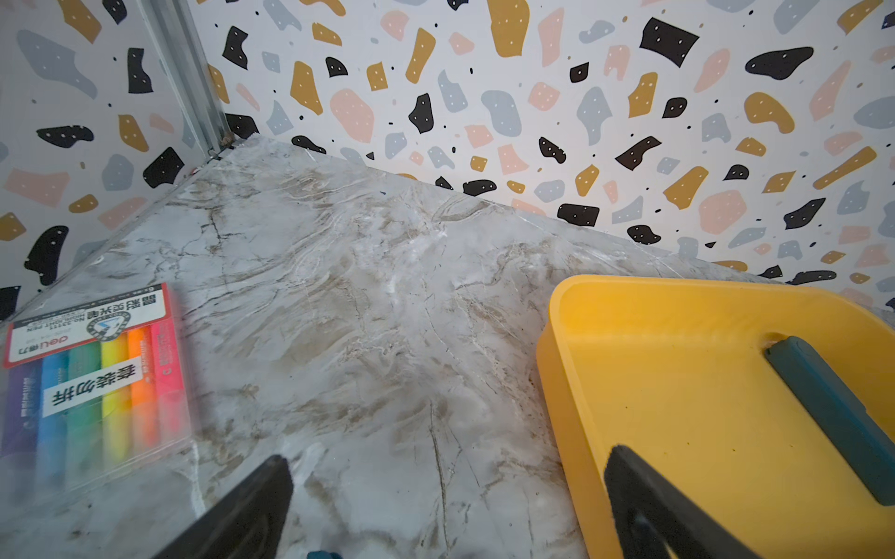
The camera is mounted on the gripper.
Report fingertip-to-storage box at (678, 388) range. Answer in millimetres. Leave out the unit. 290
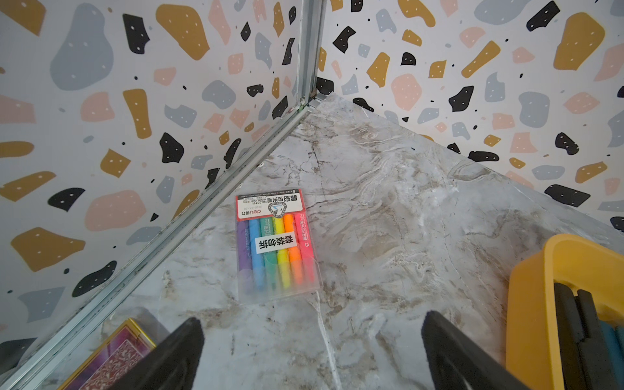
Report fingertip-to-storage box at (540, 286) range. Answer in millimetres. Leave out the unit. 272
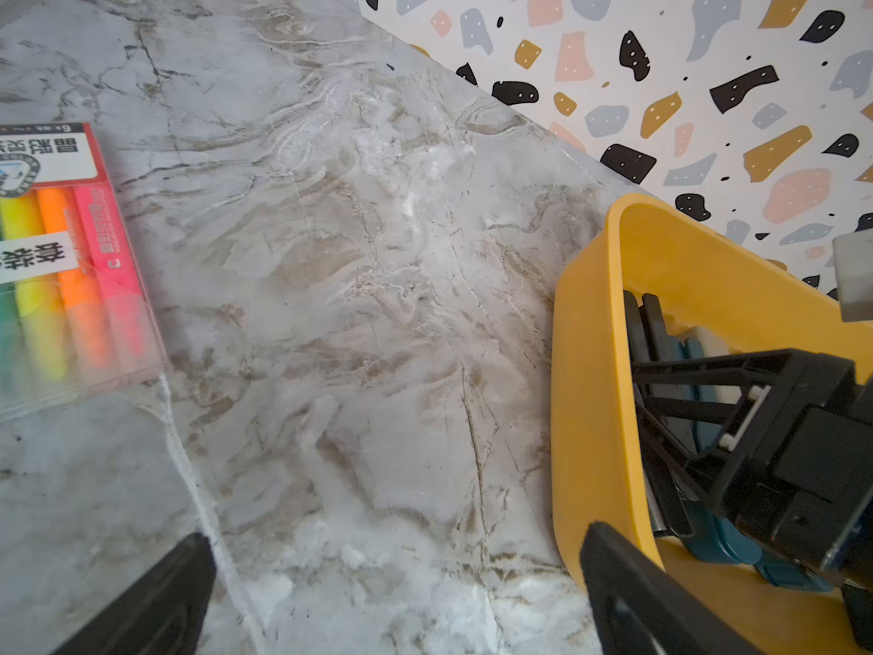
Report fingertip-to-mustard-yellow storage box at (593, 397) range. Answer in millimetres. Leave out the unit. 139
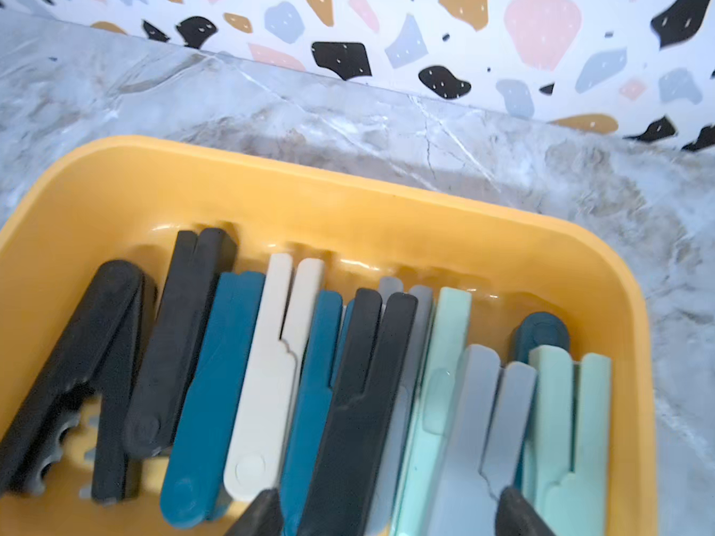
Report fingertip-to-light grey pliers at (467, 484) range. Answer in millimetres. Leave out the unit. 84
